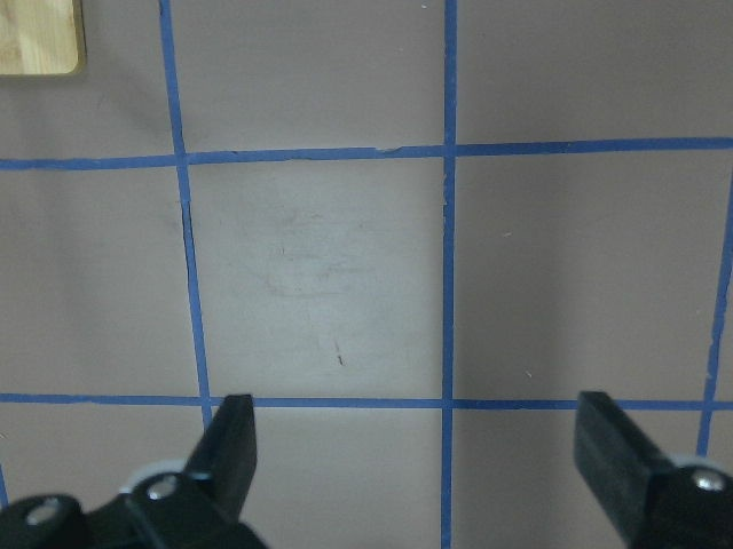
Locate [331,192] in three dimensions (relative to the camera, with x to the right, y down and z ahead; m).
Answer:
(-0.039, -0.071, 0.474)

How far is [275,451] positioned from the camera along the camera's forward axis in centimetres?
53.8

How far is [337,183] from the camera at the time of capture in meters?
0.472

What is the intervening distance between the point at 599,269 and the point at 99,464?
1.752 feet

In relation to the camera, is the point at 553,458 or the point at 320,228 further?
the point at 553,458

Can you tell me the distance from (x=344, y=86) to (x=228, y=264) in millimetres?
191

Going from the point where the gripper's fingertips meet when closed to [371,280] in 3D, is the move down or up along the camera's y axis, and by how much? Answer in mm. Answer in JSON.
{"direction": "up", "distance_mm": 31}

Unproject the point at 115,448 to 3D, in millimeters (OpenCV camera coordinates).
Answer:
(-269, 182, 552)

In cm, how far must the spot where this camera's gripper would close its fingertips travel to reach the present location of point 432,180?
33.0

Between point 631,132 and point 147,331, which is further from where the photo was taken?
point 147,331

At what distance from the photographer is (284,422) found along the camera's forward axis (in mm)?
530

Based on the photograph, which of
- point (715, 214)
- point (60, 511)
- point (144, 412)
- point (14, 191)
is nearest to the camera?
point (60, 511)

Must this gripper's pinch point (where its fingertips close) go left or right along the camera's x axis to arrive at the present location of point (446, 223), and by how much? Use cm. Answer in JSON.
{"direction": "right", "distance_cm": 5.0}

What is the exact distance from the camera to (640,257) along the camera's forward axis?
0.466 metres

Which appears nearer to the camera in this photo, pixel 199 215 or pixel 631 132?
pixel 631 132

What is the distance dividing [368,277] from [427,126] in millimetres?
143

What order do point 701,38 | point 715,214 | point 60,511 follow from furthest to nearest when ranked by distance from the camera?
point 715,214
point 701,38
point 60,511

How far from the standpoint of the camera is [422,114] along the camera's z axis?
0.453m

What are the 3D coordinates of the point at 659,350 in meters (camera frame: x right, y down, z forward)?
(0.256, 0.071, 0.484)

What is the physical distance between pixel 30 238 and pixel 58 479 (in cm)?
26.0

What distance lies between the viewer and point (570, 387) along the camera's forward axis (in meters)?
0.499

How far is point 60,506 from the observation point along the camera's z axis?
9.4 cm

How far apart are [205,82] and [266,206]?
116 mm

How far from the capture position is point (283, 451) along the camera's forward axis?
537 mm

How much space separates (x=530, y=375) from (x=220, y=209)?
1.062 feet

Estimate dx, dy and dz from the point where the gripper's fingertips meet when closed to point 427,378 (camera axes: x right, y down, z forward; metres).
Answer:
(0.038, 0.061, 0.349)

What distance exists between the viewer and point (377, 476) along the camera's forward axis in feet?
1.758
